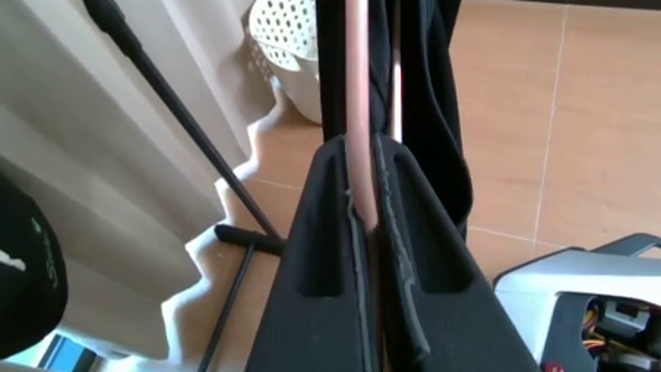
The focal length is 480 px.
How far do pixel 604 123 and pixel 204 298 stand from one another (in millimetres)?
1101

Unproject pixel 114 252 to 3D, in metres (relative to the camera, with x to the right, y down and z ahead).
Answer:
(-0.414, 0.128, 0.910)

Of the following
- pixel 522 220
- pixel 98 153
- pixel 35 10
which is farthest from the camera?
pixel 522 220

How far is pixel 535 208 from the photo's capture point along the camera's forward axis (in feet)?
3.705

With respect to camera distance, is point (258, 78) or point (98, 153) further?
point (258, 78)

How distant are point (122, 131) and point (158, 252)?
1.005ft

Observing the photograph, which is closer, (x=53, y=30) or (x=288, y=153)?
(x=53, y=30)

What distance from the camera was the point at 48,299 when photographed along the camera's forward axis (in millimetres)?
565

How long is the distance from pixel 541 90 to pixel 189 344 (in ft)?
3.685

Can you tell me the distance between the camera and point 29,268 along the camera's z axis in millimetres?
517

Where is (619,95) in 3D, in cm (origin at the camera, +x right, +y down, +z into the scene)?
(75.1, -23.4, 122.2)

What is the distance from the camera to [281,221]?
125.4cm

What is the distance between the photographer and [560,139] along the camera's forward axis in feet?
3.940

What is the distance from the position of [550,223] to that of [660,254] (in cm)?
27.7

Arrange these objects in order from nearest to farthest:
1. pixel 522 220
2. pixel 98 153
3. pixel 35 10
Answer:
pixel 35 10, pixel 98 153, pixel 522 220

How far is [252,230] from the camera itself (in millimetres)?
1246

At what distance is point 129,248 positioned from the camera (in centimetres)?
93.9

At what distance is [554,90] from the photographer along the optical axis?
1.271 meters

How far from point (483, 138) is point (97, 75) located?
921mm

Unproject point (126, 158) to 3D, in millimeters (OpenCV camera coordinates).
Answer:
(-382, -51, 883)

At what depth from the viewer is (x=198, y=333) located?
3.779 ft

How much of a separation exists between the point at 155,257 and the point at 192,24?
1.645 ft
